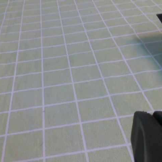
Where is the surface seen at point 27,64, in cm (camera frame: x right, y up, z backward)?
(-9.8, 3.1, -36.8)

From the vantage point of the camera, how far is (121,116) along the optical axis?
26.8cm

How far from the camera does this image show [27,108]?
28.8 centimetres

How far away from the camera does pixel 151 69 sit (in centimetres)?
33.6

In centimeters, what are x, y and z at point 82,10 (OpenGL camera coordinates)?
(0.4, 18.1, -52.8)

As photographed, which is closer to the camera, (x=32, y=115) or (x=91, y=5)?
(x=32, y=115)

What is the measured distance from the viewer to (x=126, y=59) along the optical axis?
0.36 metres

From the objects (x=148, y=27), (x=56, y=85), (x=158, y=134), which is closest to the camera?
(x=158, y=134)

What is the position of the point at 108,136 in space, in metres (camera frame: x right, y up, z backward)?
(0.033, -0.067, -0.247)

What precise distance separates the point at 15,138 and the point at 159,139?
8.21 inches

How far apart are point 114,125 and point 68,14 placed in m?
0.35

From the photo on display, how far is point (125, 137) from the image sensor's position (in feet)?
0.80

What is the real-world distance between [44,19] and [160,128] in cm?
46.7

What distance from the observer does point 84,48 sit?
395 mm

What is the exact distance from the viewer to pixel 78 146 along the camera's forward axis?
0.785 feet

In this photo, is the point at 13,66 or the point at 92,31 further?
the point at 92,31

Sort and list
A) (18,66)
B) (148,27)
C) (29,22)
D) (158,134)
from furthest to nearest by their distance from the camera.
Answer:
(29,22)
(148,27)
(18,66)
(158,134)

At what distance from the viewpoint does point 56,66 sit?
359mm

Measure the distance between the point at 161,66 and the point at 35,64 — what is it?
0.21 meters

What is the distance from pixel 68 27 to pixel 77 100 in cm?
22.5

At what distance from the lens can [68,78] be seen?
13.09 inches

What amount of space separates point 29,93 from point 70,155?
0.398 ft

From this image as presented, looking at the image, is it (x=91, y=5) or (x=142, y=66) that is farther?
(x=91, y=5)
